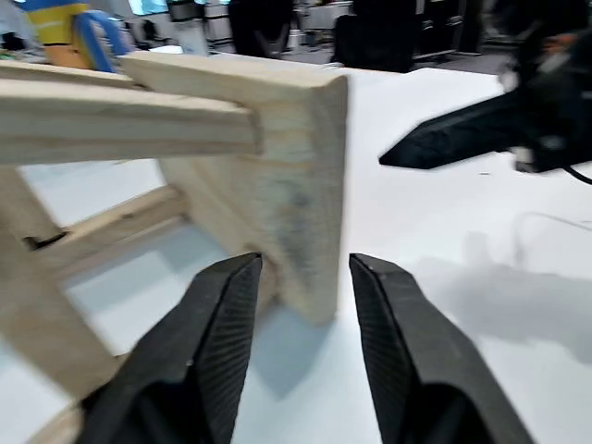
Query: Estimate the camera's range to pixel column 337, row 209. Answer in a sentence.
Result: The camera sees pixel column 337, row 209 at a depth of 13.6 centimeters.
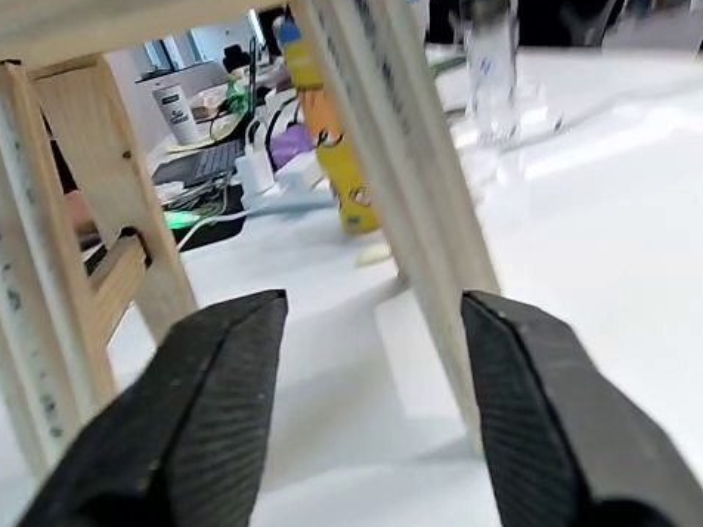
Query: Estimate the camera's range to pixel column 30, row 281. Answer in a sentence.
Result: The camera sees pixel column 30, row 281 at a depth of 15.7 centimeters.
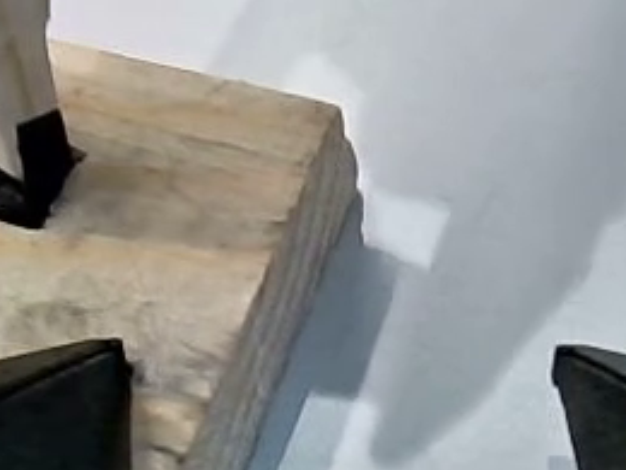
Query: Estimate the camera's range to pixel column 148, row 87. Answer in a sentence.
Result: The camera sees pixel column 148, row 87 at a depth of 12.7 centimeters.
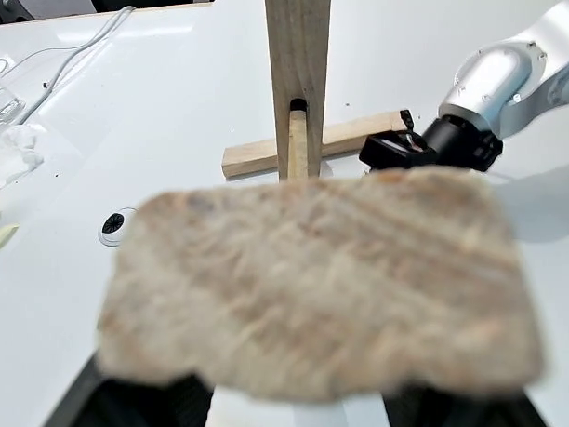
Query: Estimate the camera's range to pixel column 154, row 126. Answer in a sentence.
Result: The camera sees pixel column 154, row 126 at a depth of 42.9 centimeters.
